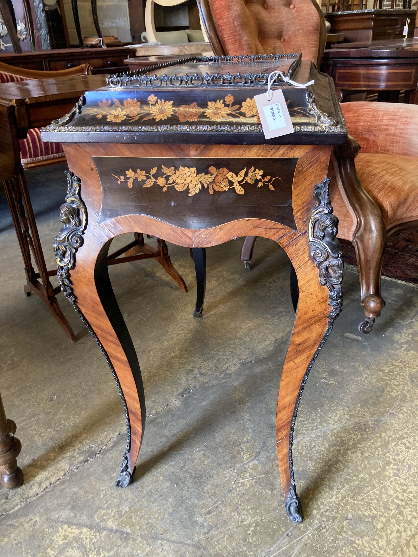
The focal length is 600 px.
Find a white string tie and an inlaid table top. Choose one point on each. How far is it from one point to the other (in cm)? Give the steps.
White string tie: at (285, 79), depth ~ 88.9 cm
Inlaid table top: at (200, 98), depth ~ 90.2 cm
Offset in the image plane ~ 12.7 cm
Depth offset = 90.2 - 88.9 = 1.3 cm
Straight-line distance = sqrt(offset in the image plane**2 + depth offset**2) = sqrt(12.7**2 + 1.3**2) = 12.8 cm
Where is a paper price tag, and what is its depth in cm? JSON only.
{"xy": [273, 115], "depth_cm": 84.7}
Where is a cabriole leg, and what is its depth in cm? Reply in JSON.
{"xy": [306, 326], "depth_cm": 98.7}
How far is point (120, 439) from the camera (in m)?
1.32
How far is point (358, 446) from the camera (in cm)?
127.1
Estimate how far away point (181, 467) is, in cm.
123.8
